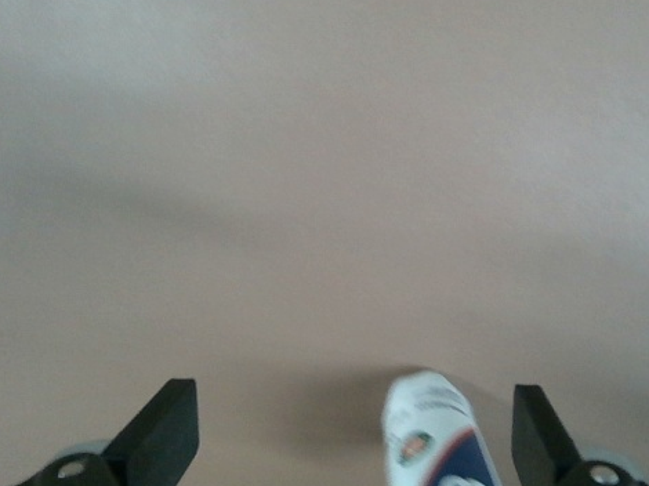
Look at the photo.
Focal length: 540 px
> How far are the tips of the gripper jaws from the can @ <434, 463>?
It's 20.1 cm.
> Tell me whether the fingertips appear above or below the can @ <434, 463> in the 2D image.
The fingertips appear above the can @ <434, 463> in the 2D image.
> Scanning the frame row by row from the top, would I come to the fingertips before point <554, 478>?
Yes.
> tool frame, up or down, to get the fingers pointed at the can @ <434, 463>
Move down.
